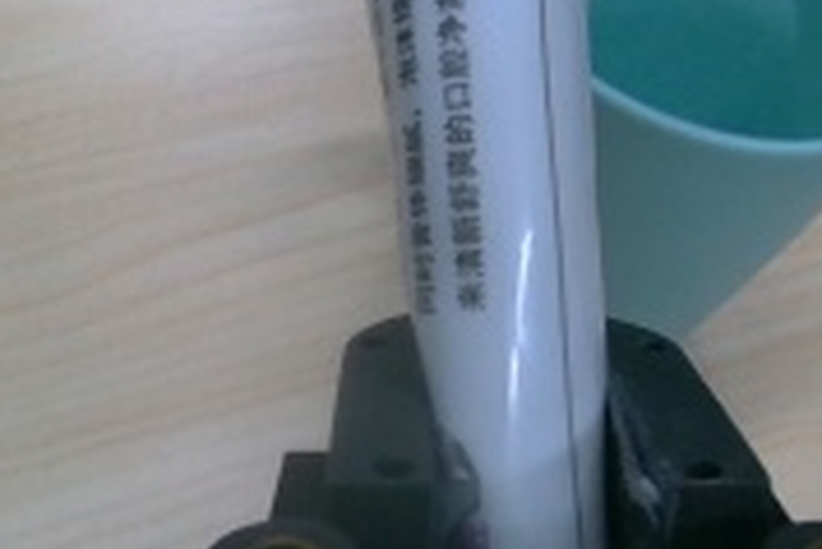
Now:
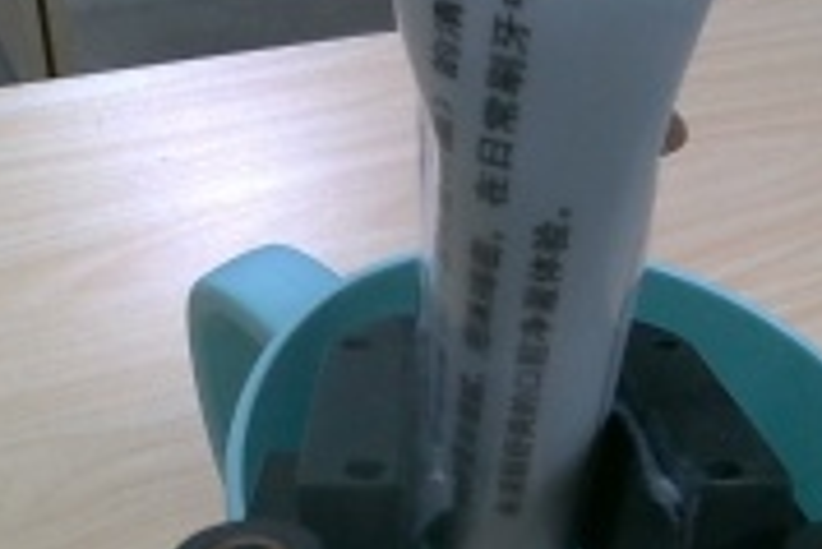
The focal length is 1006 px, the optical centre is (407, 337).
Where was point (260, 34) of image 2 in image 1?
out of view
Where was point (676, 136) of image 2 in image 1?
out of view
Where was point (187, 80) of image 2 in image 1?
out of view
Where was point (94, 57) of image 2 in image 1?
out of view
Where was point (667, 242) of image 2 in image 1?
out of view
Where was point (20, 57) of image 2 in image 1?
out of view
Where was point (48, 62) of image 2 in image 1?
out of view
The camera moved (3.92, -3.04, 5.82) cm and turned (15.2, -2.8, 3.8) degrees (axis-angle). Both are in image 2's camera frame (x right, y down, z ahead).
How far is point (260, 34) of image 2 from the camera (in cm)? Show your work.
Same point in image 1: out of view, so can't triangulate
Estimated depth ≈ 168.1 cm
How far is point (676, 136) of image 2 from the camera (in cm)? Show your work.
Same point in image 1: out of view, so can't triangulate
Estimated depth ≈ 37.2 cm
